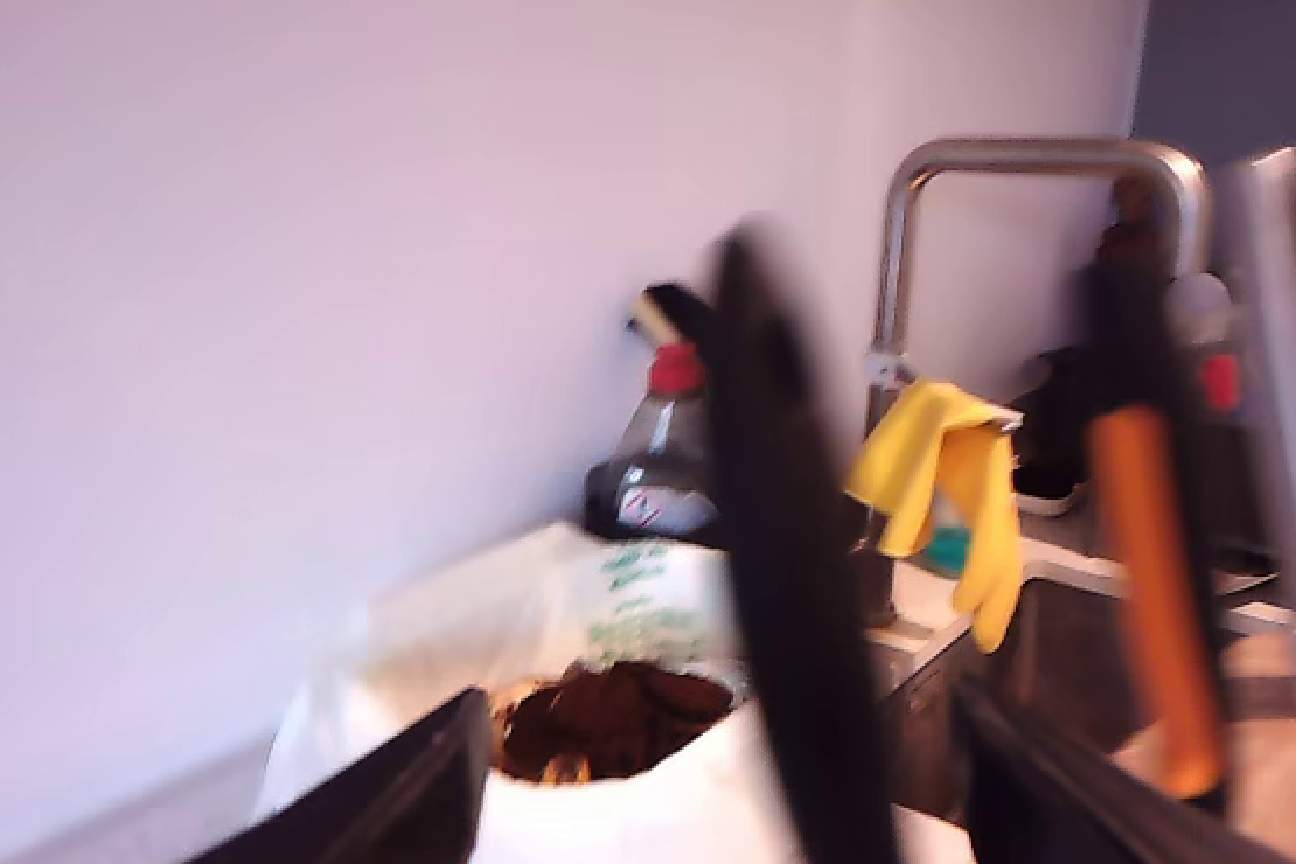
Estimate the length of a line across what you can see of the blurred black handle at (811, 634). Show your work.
Physical size ≈ 1.6 cm
Endpoints: (743, 647), (862, 625)
Apparent size = √((862 − 743)² + (647 − 625)²) = 121 px
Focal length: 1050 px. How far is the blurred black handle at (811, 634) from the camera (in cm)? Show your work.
Depth = focal length × physical size / apparent size = 1050 × 1.6 / 121 = 13.9 cm
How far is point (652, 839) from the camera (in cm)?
39.0
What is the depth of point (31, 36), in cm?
39.5
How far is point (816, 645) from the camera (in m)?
0.14
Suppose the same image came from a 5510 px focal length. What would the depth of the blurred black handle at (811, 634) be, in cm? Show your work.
Depth = focal length × physical size / apparent size = 5510 × 1.6 / 121 = 72.9 cm
